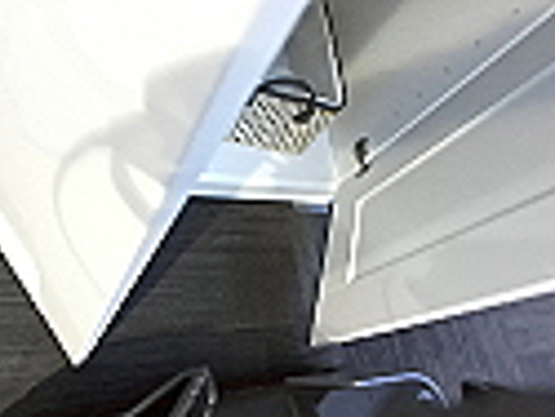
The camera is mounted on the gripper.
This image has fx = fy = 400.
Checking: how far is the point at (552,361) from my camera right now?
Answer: Depth: 121.9 cm.
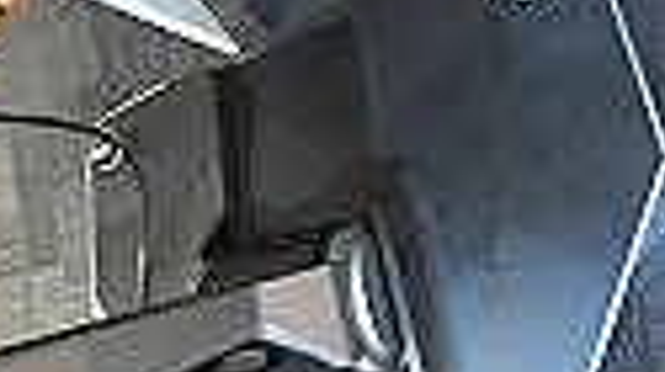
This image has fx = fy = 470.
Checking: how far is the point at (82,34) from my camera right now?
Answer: Depth: 105.4 cm.
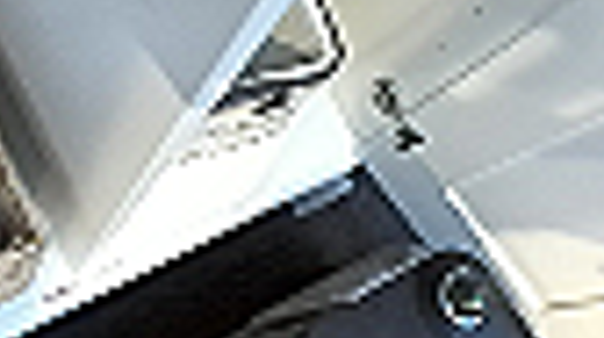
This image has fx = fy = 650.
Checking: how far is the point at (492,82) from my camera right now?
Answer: Depth: 66.4 cm.
